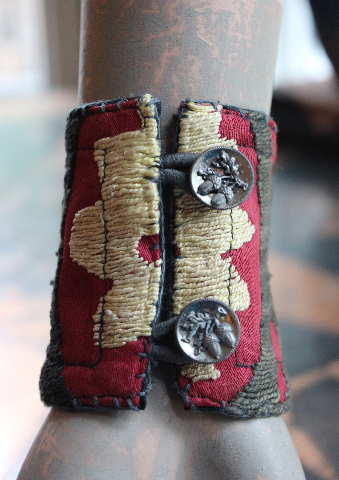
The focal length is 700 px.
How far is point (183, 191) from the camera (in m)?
0.20
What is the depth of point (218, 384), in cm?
19.5
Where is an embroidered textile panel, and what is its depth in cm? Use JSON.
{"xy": [230, 266], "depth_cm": 20.0}
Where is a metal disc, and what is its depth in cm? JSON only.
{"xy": [208, 330], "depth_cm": 19.2}
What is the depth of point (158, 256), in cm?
19.3
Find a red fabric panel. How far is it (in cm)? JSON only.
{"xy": [91, 287], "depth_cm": 19.8}
